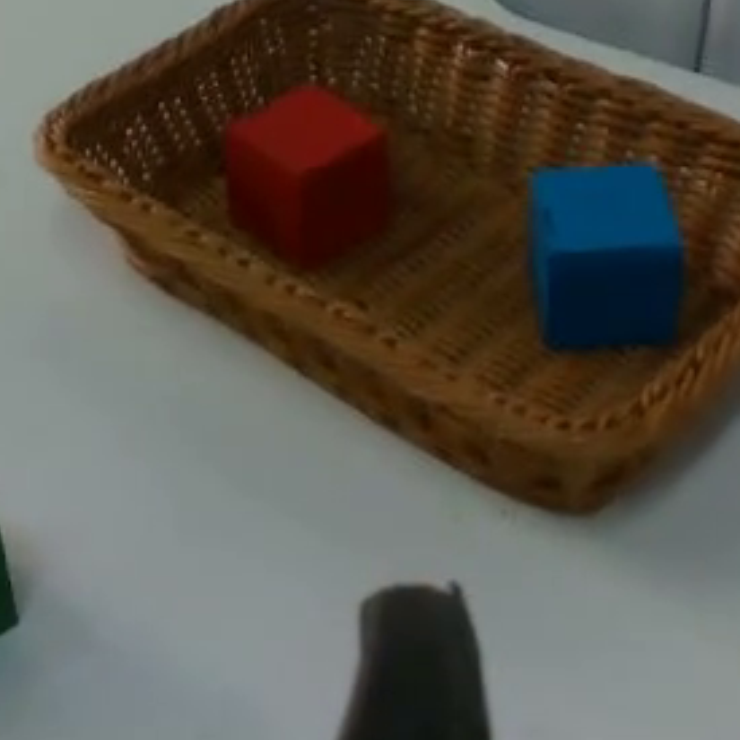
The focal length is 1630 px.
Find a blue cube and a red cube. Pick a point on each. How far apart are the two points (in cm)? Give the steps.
Blue cube: at (606, 243), depth ~ 60.3 cm
Red cube: at (308, 162), depth ~ 65.2 cm
Offset across the image ~ 11.3 cm
Depth offset = 65.2 - 60.3 = 4.9 cm
Total distance = sqrt(offset across the image**2 + depth offset**2) = sqrt(11.3**2 + 4.9**2) = 12.3 cm
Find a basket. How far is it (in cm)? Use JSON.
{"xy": [445, 74], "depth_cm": 73.0}
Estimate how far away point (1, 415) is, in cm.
63.5
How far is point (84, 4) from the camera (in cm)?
87.4
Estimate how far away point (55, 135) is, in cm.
66.6
